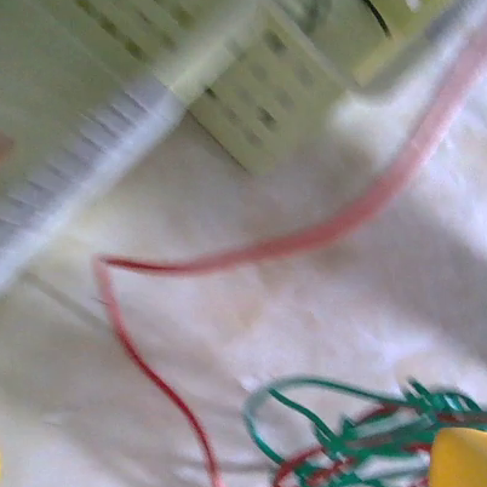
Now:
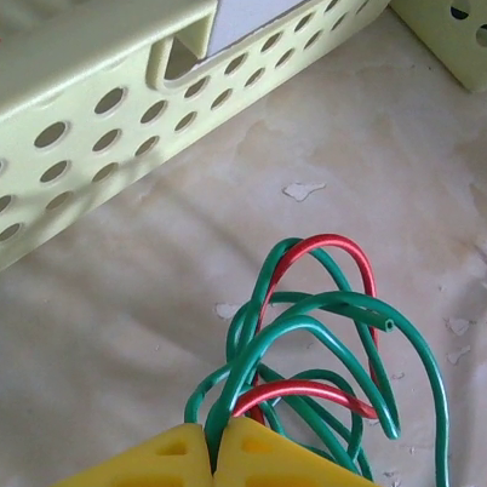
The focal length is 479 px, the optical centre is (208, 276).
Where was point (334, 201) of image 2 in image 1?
[145, 296]
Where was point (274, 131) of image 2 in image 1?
[89, 243]
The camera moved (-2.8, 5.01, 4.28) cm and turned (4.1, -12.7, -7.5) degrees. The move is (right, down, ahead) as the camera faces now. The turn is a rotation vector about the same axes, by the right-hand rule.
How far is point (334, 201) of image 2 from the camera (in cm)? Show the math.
Match in image 1: (145, 296)
Lens distortion: small
Without the rotation = (145, 296) rotated by (-4.1, 12.7, 7.5) degrees = (247, 329)
Shift in y = 329 - 201 = 128 px
Pixels from centre = 329 - 276 = 53 px
Depth = (focal length * move down - pixels from centre * move ahead) / shift = (479 * 5.01 - 53 * 4.28) / 128 = (2399.79 - 226.84) / 128 = 2172.95 / 128 = 17.0 cm
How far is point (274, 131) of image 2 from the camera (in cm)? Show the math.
Match in image 1: (89, 243)
Lens distortion: small
Without the rotation = (89, 243) rotated by (-4.1, 12.7, 7.5) degrees = (200, 270)
Shift in y = 270 - 131 = 139 px
Pixels from centre = 270 - 276 = -6 px
Depth = (focal length * move down - pixels from centre * move ahead) / shift = (479 * 5.01 - (-6) * 4.28) / 139 = (2399.79 - (-25.68)) / 139 = 2425.47 / 139 = 17.4 cm
